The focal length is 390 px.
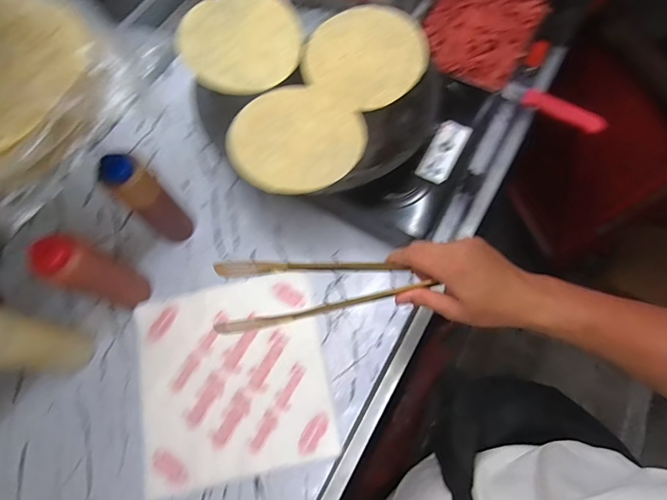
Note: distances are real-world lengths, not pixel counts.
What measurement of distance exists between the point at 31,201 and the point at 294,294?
1.094 feet

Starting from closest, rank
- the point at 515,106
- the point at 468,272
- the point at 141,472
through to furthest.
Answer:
the point at 468,272 → the point at 141,472 → the point at 515,106

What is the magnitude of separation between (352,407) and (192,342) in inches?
9.53

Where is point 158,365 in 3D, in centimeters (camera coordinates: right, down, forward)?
(-24.4, 16.1, 55.0)

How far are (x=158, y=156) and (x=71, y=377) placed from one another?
36.5 cm

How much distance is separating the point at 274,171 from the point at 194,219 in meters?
0.21

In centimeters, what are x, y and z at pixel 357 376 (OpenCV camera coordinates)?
(3.3, 17.2, 54.3)

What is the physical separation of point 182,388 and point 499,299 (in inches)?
16.84

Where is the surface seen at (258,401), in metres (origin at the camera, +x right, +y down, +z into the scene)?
(-0.102, 0.205, 0.537)

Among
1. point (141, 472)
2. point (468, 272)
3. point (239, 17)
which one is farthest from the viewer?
point (239, 17)

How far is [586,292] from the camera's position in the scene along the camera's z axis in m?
0.37

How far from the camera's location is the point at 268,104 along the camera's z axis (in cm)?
53.0

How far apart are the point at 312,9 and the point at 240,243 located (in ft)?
1.22

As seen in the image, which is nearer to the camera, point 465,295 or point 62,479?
point 465,295

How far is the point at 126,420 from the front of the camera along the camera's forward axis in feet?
1.77

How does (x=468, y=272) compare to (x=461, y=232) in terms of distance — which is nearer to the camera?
(x=468, y=272)

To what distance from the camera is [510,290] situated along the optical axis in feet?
1.22

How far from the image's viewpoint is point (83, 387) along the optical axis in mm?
554

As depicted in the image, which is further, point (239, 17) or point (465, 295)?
point (239, 17)

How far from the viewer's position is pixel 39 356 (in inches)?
19.36

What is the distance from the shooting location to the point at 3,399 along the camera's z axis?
553 millimetres

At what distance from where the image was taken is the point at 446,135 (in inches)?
22.02

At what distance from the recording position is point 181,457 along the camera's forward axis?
20.32 inches
